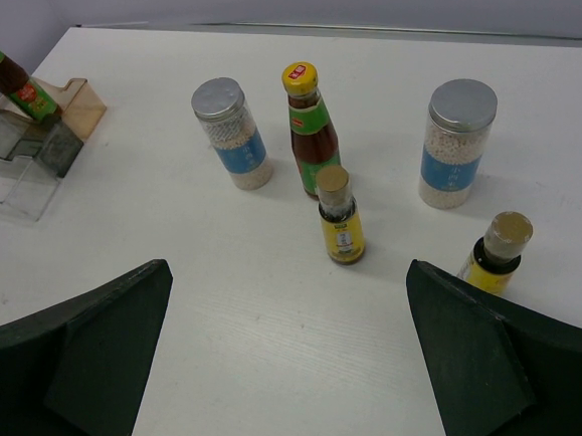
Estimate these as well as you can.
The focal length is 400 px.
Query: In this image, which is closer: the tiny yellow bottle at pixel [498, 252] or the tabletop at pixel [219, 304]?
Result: The tiny yellow bottle.
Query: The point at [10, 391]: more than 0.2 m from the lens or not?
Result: No.
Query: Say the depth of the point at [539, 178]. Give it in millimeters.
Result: About 465 mm.
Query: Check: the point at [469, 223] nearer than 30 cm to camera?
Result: No.
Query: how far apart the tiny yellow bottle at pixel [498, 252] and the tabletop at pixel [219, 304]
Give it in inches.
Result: About 12 in.
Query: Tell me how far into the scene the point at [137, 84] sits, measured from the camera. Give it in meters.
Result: About 0.71 m.
